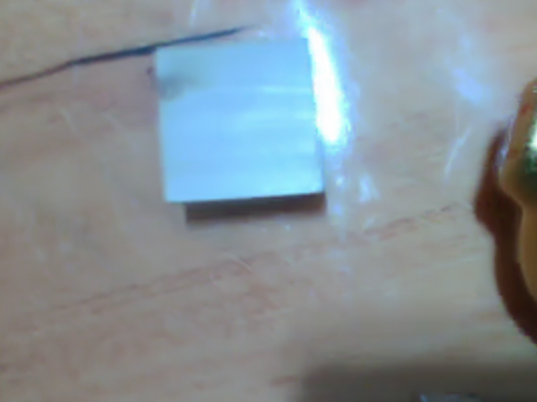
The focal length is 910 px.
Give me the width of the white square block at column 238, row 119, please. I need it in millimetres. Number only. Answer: 48
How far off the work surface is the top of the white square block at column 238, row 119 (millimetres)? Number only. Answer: 49
